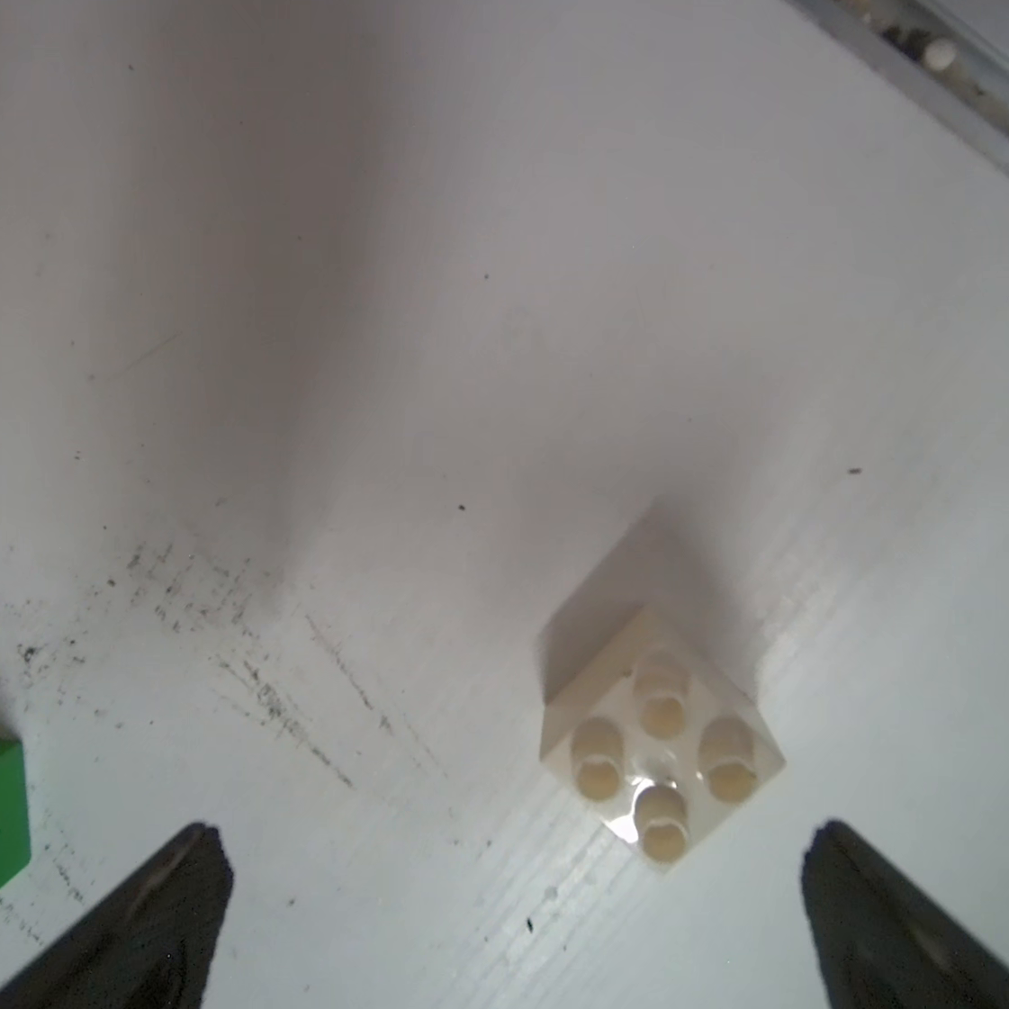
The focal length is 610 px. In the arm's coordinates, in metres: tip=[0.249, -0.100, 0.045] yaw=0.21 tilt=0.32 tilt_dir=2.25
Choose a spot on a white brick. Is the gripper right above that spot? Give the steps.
White brick: at (662, 753)
Spot straight below the gripper: (544, 729)
Gap right in the picture ≈ 0.023 m
Gap up in the picture ≈ 0.007 m, after correcting for the viewing angle (in raw pixels, the point is below the landing spot)
Picture right, in the arm's axes = (cos(yaw), sin(yaw)) = (cos(0.21), sin(0.21)) = (0.978, 0.208)
Picture up, in the arm's axes = (-sin(yaw), cos(yaw)) = (-0.208, 0.978)
Move = gap right * picture right + gap up * picture up = 0.023 * (0.978, 0.208) + 0.007 * (-0.208, 0.978) = (0.021, 0.012) m
New position = tip + move = (0.249, -0.100) + (0.021, 0.012) = (0.270, -0.088) m
Length of the move = sqrt(0.021^2 + 0.012^2) = 0.024 m
Lined up (within 0.02 m)? 0.024 >= 0.02, so no
